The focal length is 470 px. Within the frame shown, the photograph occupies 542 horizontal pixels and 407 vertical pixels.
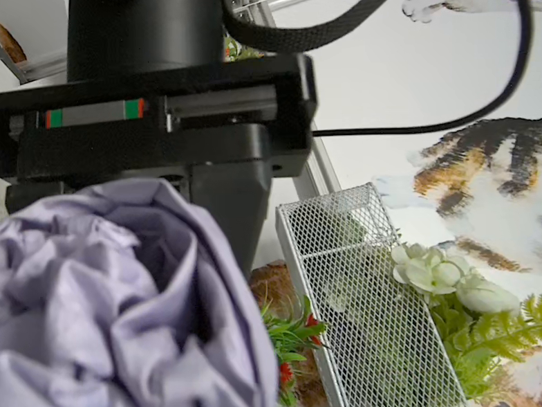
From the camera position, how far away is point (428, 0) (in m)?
0.857

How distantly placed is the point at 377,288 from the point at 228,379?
50.3cm

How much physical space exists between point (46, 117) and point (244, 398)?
0.318ft

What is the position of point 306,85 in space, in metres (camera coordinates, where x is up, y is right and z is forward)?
(0.029, 0.008, 0.132)

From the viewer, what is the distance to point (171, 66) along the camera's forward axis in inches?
5.43

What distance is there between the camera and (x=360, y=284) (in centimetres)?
56.5

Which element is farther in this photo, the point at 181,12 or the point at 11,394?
the point at 181,12

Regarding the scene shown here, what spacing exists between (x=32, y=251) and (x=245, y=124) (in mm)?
72

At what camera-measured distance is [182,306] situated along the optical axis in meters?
0.079

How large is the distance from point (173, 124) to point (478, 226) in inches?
26.17

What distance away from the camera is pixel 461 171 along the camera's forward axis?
2.501 feet

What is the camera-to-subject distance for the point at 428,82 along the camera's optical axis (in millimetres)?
807

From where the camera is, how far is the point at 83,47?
139 millimetres

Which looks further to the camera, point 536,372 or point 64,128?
point 536,372

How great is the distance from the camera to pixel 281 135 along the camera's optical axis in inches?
5.42

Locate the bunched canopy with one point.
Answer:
(74, 361)

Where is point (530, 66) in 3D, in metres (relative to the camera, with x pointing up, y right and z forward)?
(0.188, 0.345, 0.820)

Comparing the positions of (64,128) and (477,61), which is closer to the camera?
(64,128)
